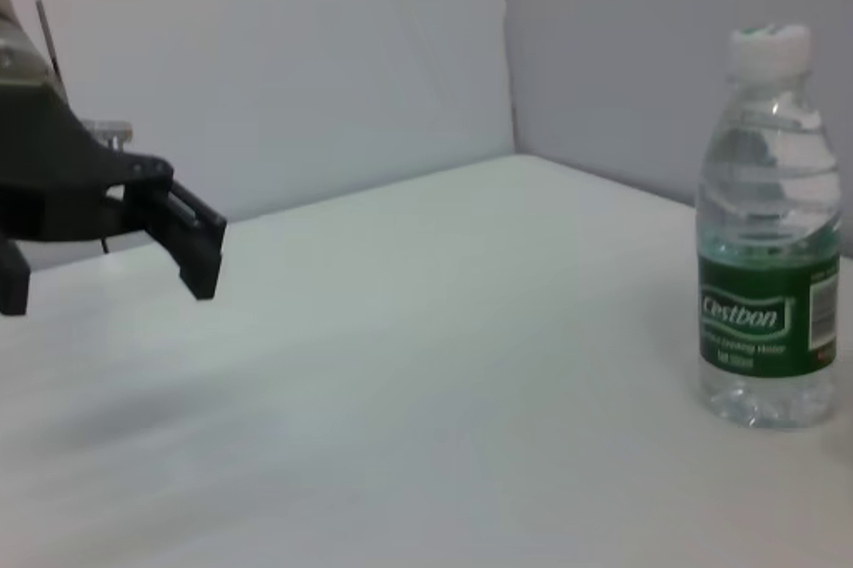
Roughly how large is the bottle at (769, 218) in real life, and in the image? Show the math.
Physical size ≈ 17.6 cm
Opposite edges: (769, 27), (769, 427)
Apparent size = 427 - 27 = 400 px
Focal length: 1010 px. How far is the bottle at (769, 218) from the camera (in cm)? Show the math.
Depth = focal length × physical size / apparent size = 1010 × 17.6 / 400 = 44.4 cm
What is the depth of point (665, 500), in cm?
42.7
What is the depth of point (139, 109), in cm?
85.1
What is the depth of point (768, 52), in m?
0.409
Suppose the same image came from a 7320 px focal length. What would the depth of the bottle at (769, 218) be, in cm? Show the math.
Depth = focal length × physical size / apparent size = 7320 × 17.6 / 400 = 322.1 cm
